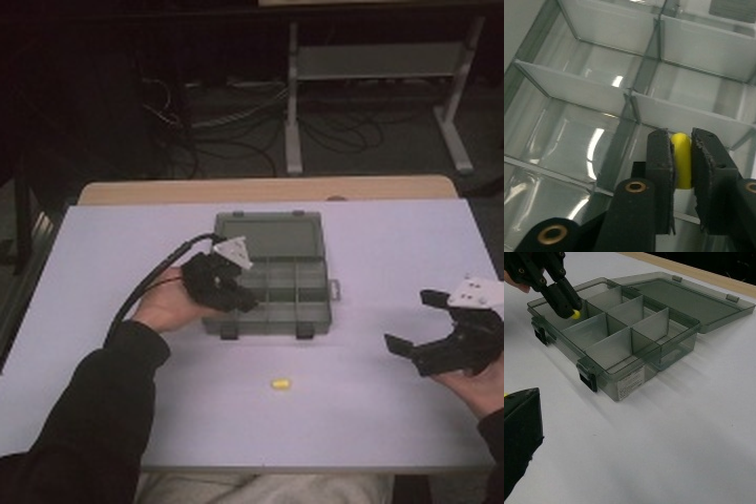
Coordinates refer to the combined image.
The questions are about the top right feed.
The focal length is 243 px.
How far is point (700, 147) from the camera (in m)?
0.084
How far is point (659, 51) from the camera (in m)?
0.158
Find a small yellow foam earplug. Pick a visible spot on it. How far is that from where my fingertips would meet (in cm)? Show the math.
Where the fingertips would meet: pixel (679, 149), depth ≈ 11.4 cm
Small yellow foam earplug: pixel (679, 157), depth ≈ 9.1 cm
Forward = object depth - fingertip depth = 9.1 - 11.4 = -2.3 cm
Right of the fingertips ≈ -0.2 cm
Down from the fingertips ≈ 0.2 cm
Distance = sqrt(forward^2 + right^2 + down^2) = sqrt((-2.3)^2 + (-0.2)^2 + 0.2^2) = 2.3 cm
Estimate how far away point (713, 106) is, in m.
0.162
